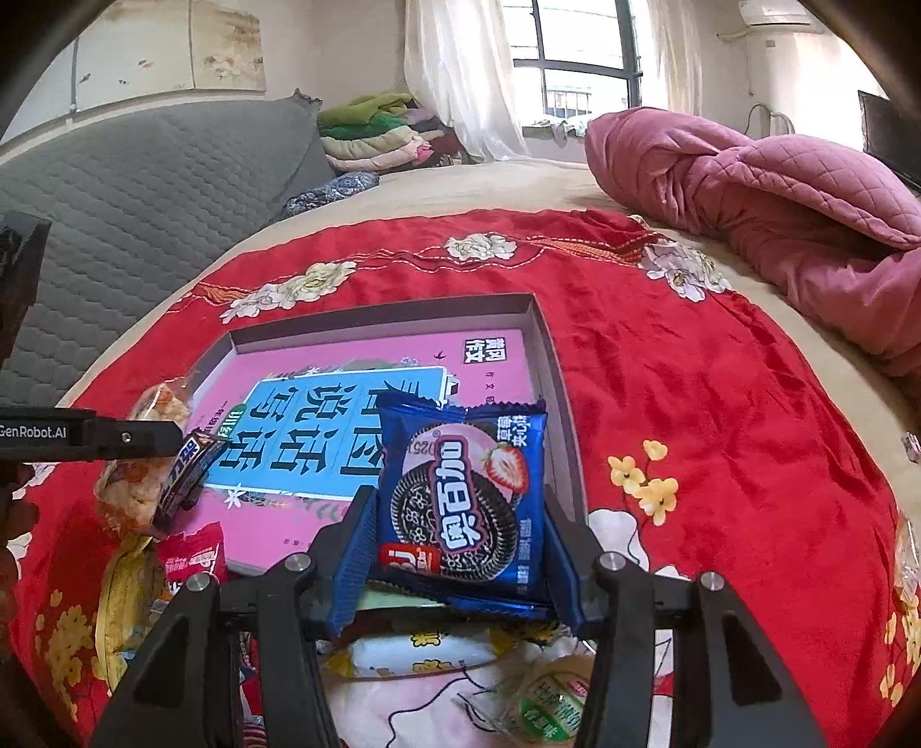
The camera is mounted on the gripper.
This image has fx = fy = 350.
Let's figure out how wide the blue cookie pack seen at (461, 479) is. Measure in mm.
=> 50 mm.
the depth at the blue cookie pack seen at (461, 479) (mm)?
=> 105 mm.
